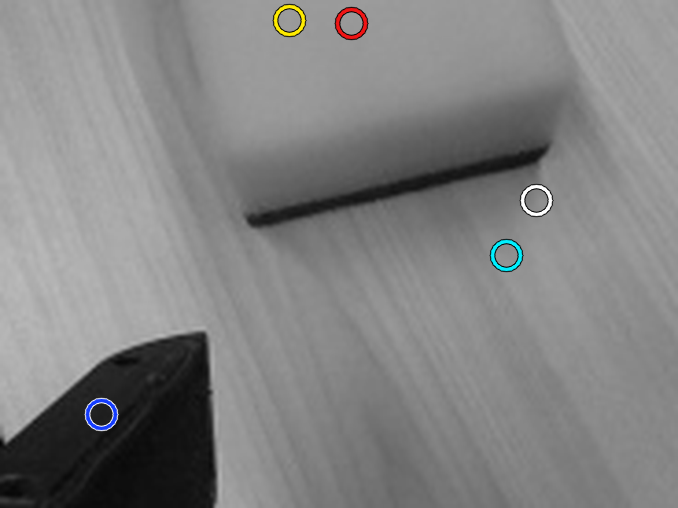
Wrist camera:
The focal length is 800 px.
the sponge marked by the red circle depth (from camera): 6.1 in.
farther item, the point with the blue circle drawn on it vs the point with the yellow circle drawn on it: The point with the yellow circle drawn on it.
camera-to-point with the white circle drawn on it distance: 7.1 in.
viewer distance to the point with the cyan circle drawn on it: 6.9 in.
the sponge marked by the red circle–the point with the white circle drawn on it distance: 2.3 in.
